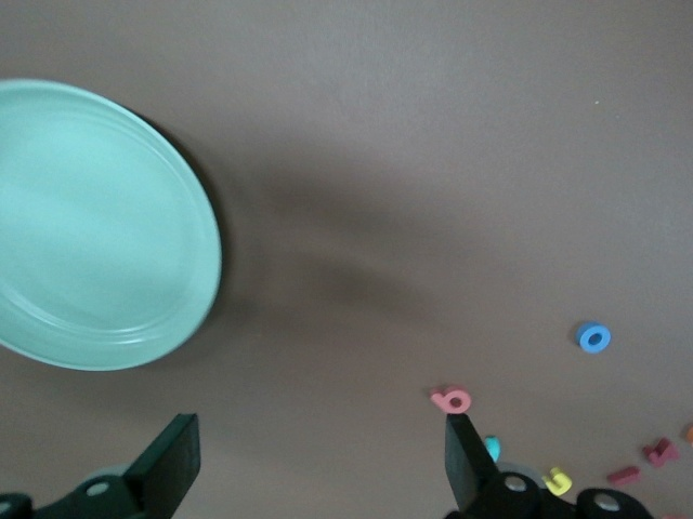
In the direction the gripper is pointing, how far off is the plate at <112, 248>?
About 14.5 cm.
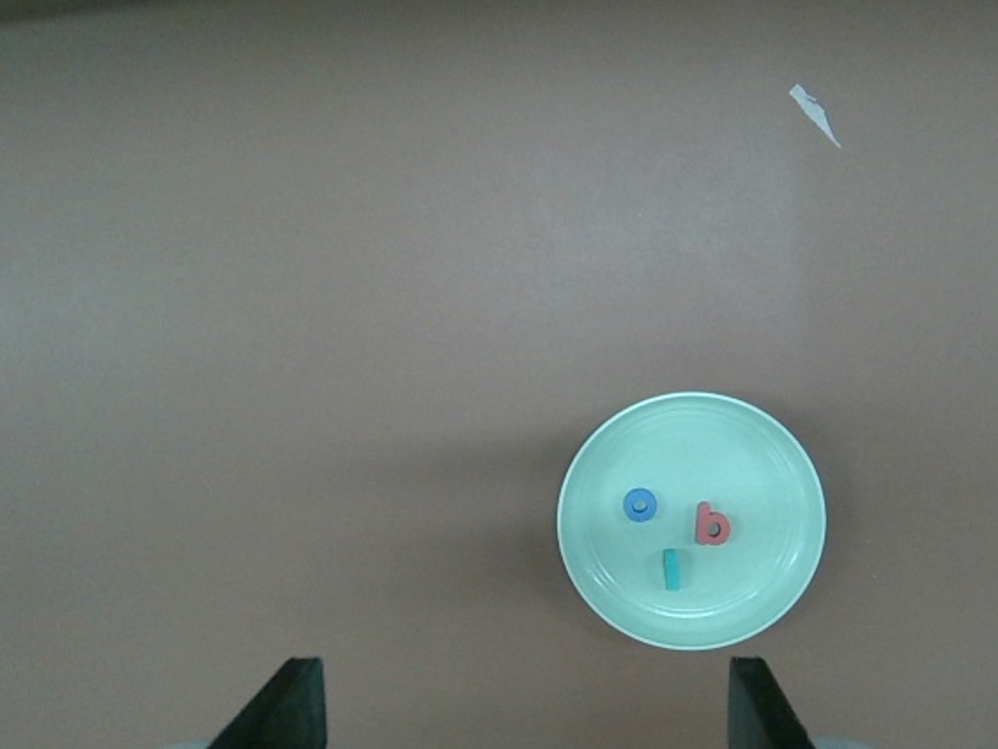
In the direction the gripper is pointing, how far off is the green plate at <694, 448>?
About 35.5 cm.
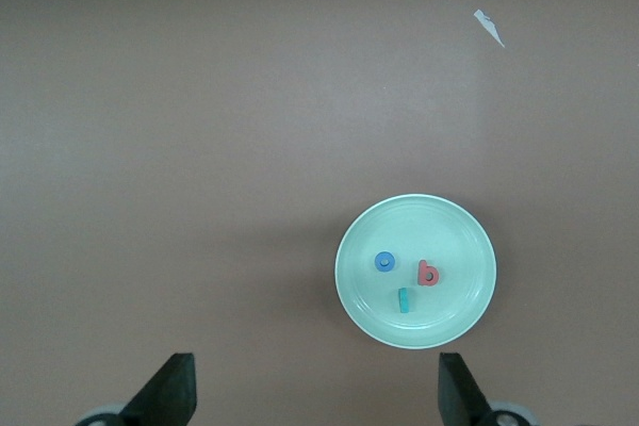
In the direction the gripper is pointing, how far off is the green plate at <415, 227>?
About 35.6 cm.
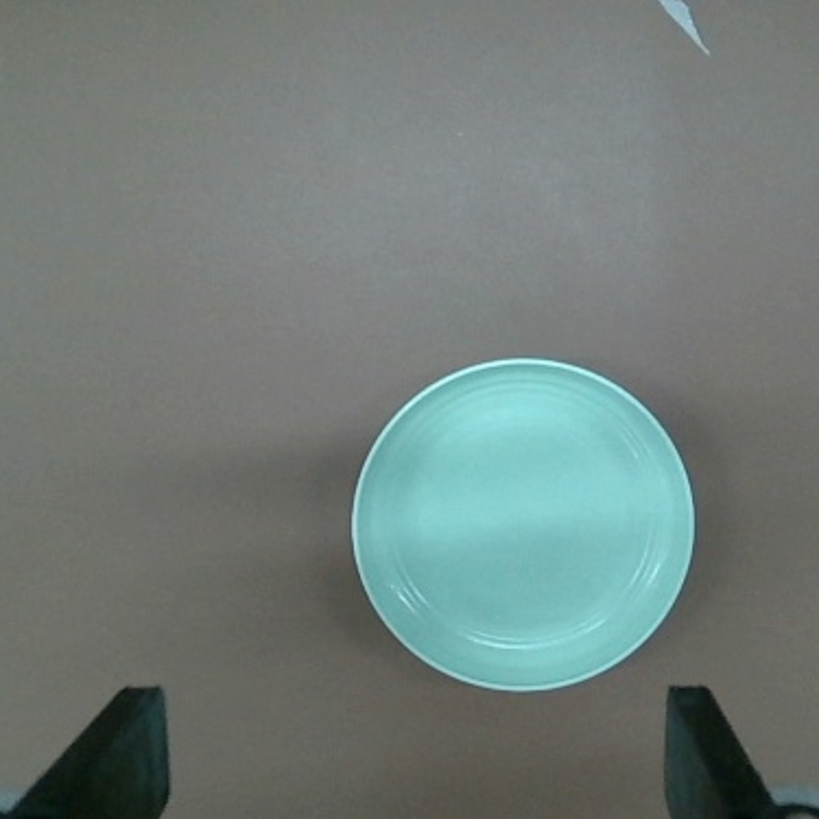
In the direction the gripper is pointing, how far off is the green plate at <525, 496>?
About 33.9 cm.
